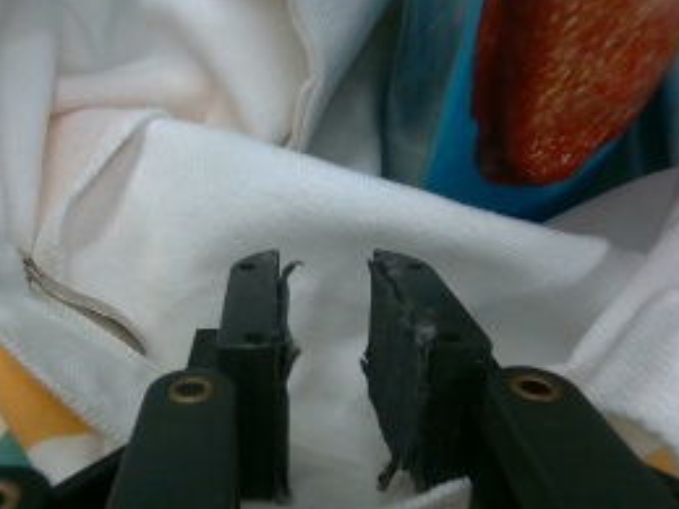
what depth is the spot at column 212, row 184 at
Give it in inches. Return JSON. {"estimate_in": 5.2}
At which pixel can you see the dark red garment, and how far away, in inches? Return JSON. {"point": null, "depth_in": null}
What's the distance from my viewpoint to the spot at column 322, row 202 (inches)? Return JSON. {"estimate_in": 4.9}
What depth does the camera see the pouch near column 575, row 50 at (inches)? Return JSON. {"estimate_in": 4.6}
